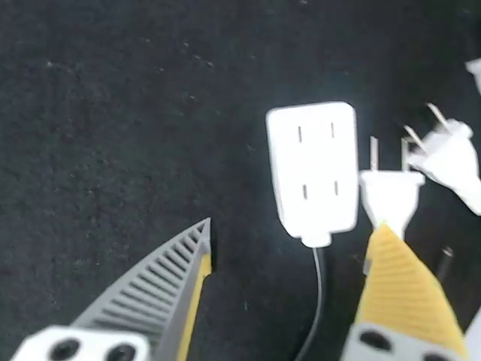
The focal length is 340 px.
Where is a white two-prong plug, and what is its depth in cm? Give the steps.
Location: (391, 195)
Edge pixels: (359, 179), (418, 197)
Apparent size = √((418 - 359)² + (197 - 179)²) = 62 px
Physical size ≈ 2.4 cm
Distance = focal length · physical size / apparent size = 340 · 2.4 / 62 = 13.2 cm
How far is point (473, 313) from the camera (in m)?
0.17
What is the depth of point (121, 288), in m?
0.09
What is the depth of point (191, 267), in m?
0.10
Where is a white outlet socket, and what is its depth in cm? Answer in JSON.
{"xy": [312, 168], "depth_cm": 12.8}
